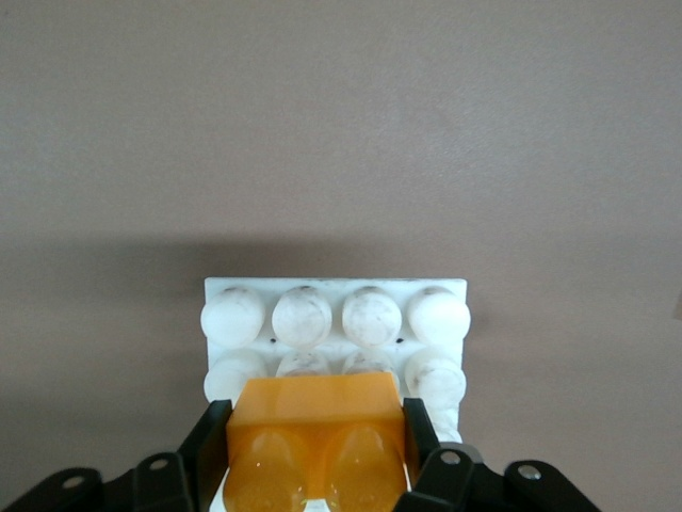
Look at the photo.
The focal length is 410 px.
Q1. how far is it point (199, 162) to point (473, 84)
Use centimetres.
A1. 13.8 cm

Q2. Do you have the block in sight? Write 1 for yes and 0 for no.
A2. 1

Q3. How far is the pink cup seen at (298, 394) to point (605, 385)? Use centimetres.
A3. This image doesn't seem to have a pink cup in it.

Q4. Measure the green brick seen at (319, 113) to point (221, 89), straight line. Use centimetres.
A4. No green brick in view, so I can't say.

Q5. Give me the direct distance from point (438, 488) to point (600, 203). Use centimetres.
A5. 17.8 cm

